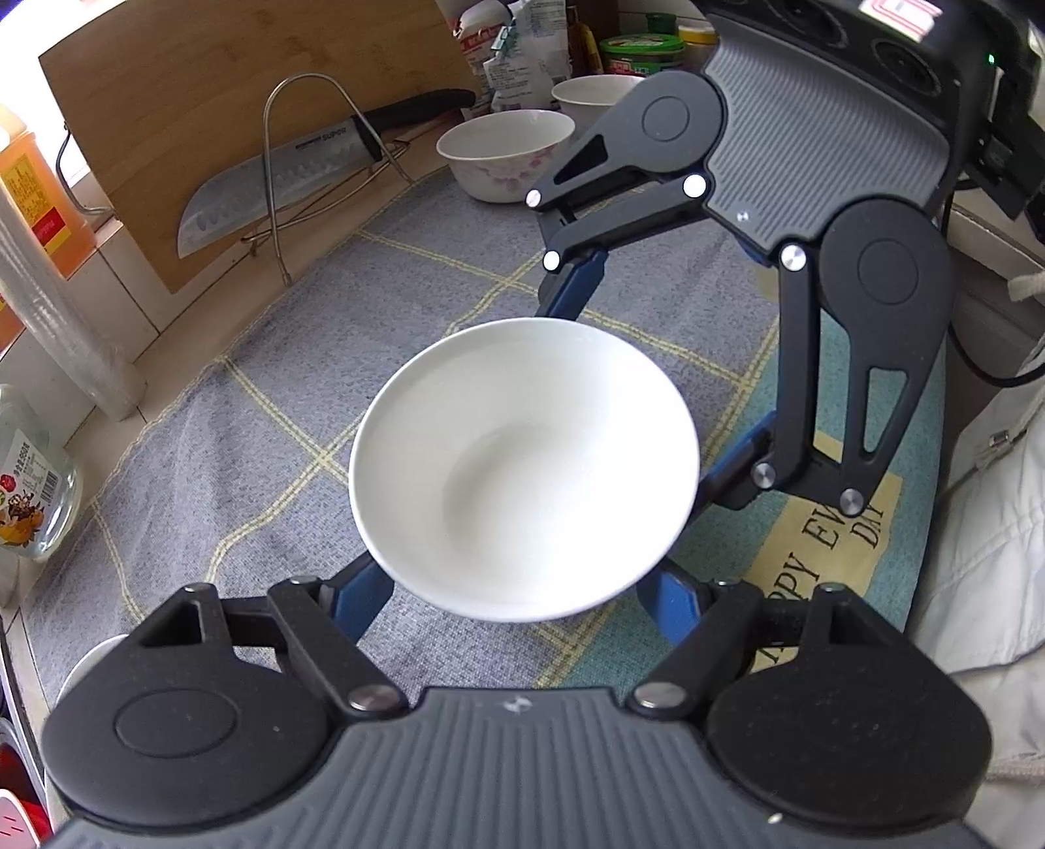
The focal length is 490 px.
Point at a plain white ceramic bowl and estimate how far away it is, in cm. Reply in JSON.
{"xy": [523, 471], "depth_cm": 17.9}
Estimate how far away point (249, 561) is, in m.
0.207
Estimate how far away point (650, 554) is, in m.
0.127
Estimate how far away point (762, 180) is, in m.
0.115
